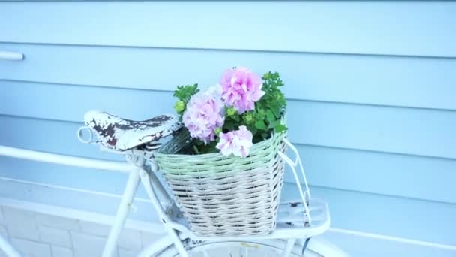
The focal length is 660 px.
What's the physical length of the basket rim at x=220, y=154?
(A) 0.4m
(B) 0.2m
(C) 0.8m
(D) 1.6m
A
